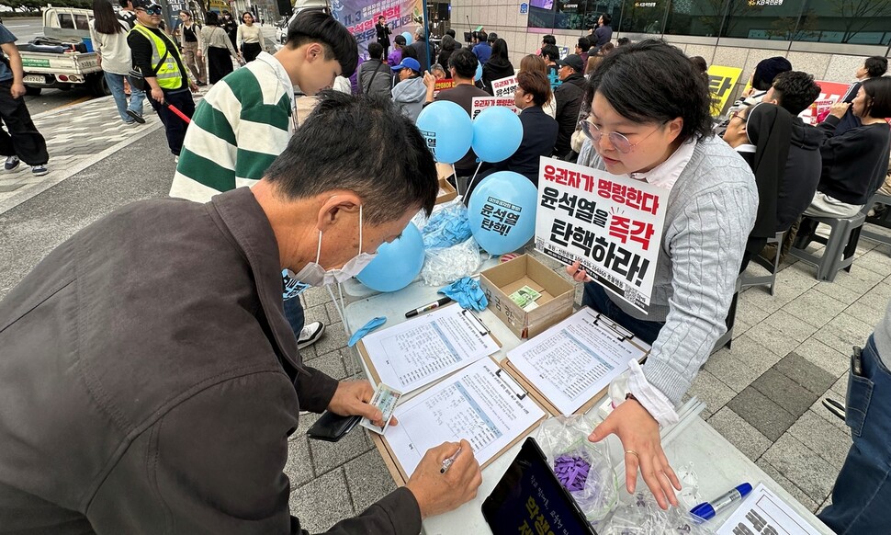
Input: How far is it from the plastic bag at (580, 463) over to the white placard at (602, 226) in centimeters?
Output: ~51.3 centimetres
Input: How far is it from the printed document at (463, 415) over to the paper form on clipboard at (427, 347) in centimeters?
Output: ~20.8 centimetres
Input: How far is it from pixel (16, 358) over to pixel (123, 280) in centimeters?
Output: ~14.6 centimetres
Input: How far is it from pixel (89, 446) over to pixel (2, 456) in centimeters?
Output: ~11.5 centimetres
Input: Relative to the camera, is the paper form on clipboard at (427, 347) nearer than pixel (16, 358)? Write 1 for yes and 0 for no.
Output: 0
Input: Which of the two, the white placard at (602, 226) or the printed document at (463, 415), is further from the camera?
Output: the white placard
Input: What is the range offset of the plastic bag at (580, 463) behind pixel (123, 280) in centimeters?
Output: ~21.1 centimetres
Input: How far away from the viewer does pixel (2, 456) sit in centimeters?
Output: ~52.0 centimetres
